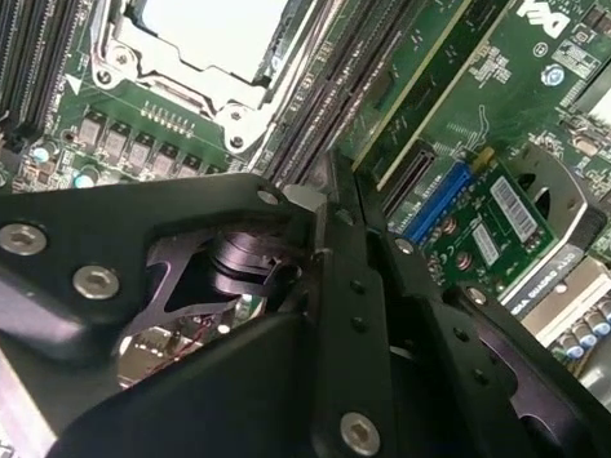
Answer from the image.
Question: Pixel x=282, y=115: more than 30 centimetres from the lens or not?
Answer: nope

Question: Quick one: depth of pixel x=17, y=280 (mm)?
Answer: I'd estimate 67 millimetres.

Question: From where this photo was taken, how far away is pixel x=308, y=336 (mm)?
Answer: It's roughly 85 millimetres from the lens.

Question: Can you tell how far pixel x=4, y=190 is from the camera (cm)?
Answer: Roughly 22.5 centimetres from the viewpoint.

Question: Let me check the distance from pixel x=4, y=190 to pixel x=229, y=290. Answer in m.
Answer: approx 0.166 metres

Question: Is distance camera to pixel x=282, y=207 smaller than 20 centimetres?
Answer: yep

